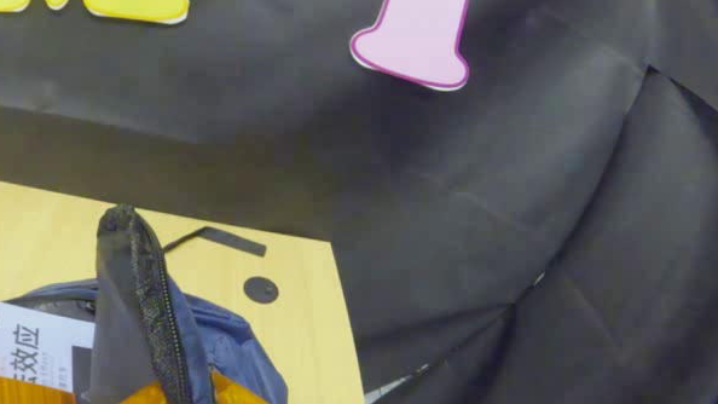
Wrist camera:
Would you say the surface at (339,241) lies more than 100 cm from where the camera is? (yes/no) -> no
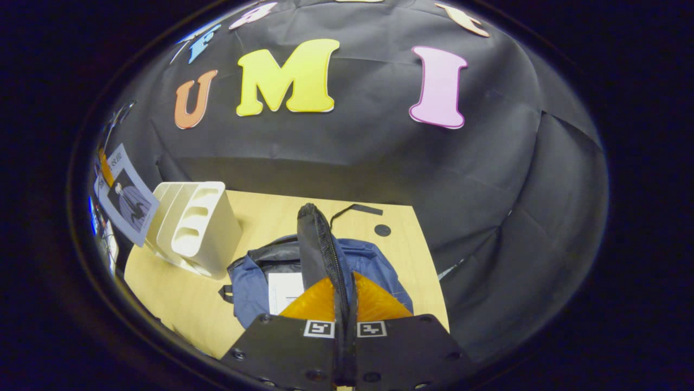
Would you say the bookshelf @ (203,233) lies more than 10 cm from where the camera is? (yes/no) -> yes
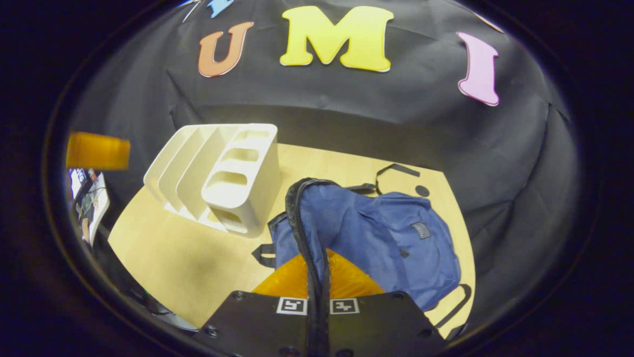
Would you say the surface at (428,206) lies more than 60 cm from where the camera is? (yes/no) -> no
